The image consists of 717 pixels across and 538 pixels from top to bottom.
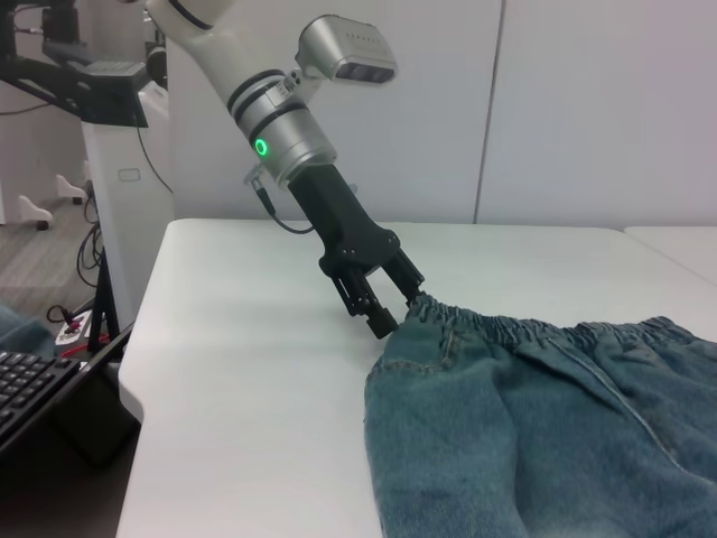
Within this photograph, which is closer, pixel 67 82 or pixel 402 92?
pixel 402 92

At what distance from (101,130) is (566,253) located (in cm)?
121.2

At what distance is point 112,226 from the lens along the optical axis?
5.597ft

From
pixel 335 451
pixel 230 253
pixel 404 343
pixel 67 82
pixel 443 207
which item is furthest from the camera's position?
pixel 67 82

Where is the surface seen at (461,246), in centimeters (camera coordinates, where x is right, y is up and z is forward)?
(11.3, 2.9, 80.5)

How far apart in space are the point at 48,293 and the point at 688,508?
2351mm

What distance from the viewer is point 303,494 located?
0.369 metres

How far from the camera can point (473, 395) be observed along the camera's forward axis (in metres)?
0.440

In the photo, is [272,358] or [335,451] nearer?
[335,451]

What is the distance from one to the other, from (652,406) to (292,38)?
542 mm

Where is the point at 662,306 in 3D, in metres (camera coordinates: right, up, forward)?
(0.287, -0.035, 0.662)

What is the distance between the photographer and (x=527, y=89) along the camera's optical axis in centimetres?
82.1

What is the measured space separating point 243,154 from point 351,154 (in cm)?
13.0

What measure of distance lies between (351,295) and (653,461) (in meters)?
0.229

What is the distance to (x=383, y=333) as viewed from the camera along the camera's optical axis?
51.2cm

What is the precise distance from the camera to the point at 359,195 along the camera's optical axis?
85.7cm

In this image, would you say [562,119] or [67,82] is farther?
[67,82]

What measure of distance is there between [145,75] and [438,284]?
1.173 m

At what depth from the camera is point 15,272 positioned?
2497 mm

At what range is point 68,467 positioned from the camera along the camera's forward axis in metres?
0.558

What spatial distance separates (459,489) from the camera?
366mm

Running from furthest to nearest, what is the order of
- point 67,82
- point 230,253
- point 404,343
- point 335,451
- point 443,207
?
point 67,82
point 443,207
point 230,253
point 404,343
point 335,451

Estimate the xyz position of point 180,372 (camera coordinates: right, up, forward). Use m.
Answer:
(-0.132, -0.073, 0.486)
